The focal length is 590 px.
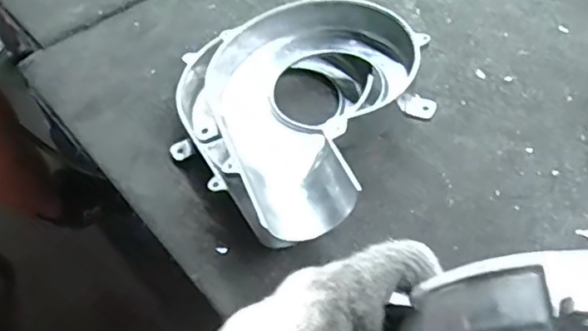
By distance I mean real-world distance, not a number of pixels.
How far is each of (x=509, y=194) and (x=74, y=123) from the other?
336 mm

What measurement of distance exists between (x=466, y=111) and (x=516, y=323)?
10.98 inches

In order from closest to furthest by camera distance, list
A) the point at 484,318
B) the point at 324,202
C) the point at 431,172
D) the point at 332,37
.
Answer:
the point at 484,318 → the point at 324,202 → the point at 431,172 → the point at 332,37

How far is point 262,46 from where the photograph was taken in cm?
46.1

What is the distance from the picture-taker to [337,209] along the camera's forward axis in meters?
0.357

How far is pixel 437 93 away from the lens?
1.536 feet

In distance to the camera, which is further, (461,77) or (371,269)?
(461,77)

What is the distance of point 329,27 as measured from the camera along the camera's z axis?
46.7 centimetres

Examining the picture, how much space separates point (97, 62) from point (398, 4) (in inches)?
10.83

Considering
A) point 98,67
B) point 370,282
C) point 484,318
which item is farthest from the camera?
point 98,67

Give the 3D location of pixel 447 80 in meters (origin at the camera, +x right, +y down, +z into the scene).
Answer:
(0.125, -0.069, 0.477)

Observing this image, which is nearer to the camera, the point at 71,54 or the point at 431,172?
the point at 431,172

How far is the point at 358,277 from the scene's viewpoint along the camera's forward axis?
0.777 ft

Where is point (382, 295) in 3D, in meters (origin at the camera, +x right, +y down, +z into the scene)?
(0.036, 0.052, 0.235)

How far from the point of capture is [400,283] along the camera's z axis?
23.4 cm

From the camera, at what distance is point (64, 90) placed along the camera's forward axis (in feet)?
1.656

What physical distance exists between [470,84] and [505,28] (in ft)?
0.249

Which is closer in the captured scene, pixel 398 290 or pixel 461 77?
pixel 398 290

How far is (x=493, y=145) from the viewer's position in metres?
0.431

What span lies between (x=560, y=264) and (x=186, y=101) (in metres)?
0.324

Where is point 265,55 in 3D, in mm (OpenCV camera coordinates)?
(-22, -86, 460)

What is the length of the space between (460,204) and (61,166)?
85.2 centimetres

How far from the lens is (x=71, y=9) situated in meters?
0.559
